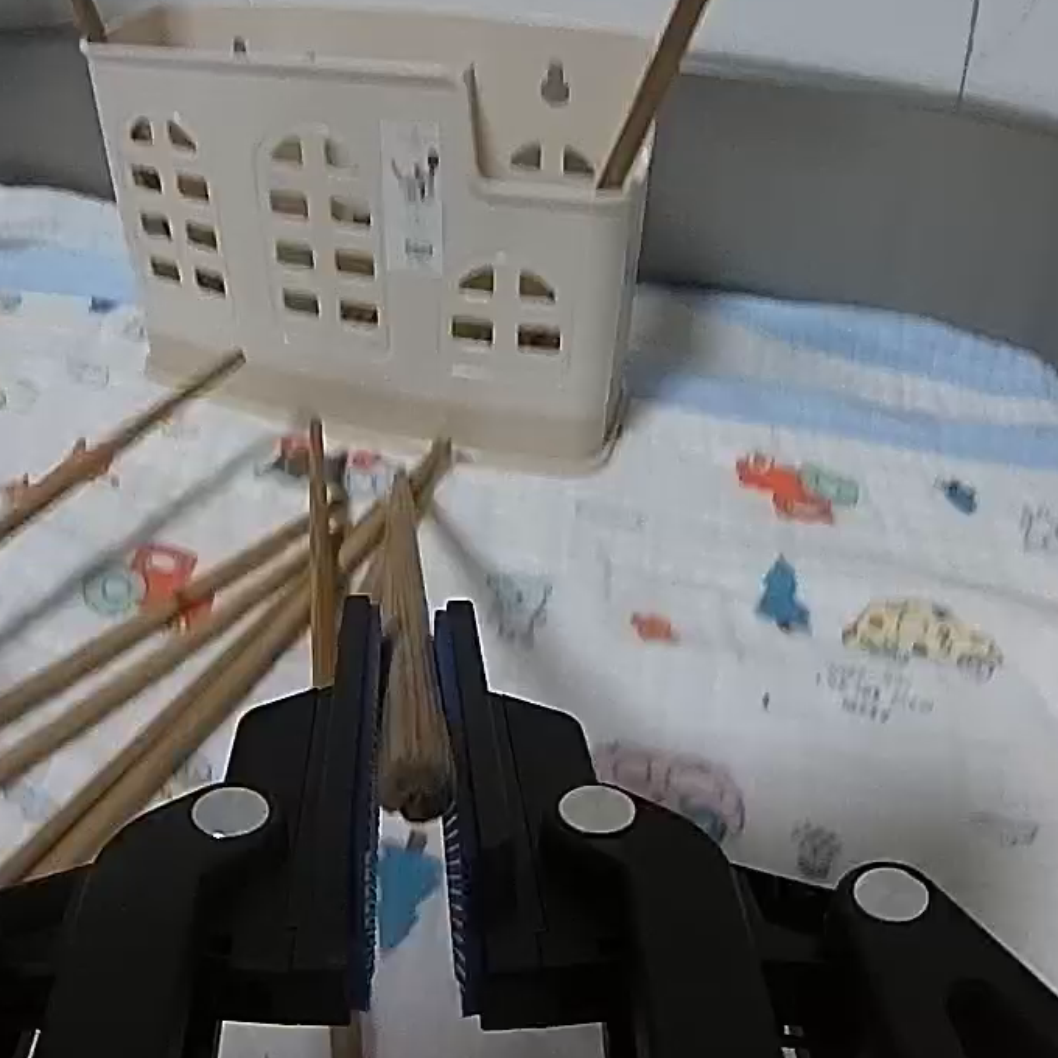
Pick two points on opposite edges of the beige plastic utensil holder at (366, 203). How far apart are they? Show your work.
Real span: about 15.1 cm
Edge pixels: (331, 418), (377, 11)
Apparent span = sqrt((377 - 331)^2 + (418 - 11)^2) = 410 px
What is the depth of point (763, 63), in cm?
37.5
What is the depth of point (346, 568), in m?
0.294
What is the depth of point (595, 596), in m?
0.289
